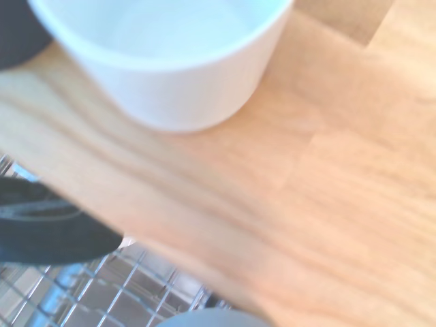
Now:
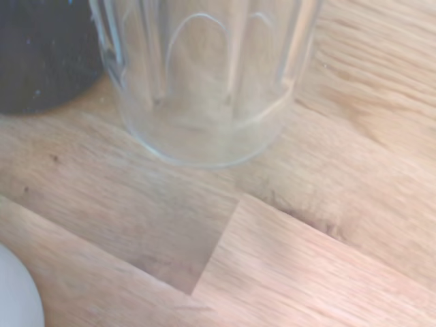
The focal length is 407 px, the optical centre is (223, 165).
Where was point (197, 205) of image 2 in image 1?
out of view
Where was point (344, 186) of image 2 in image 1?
out of view
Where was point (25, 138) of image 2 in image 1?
out of view
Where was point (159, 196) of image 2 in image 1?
out of view
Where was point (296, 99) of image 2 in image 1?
out of view
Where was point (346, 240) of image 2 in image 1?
out of view
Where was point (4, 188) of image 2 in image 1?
out of view
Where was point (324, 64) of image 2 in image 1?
out of view
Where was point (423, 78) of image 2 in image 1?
out of view
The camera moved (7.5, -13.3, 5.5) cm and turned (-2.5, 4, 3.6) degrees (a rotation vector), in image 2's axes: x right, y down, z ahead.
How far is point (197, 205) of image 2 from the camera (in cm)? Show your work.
Match in image 1: out of view, so can't triangulate
Depth ≈ 18.6 cm
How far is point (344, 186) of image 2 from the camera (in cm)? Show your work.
Match in image 1: out of view, so can't triangulate
Depth ≈ 19.2 cm
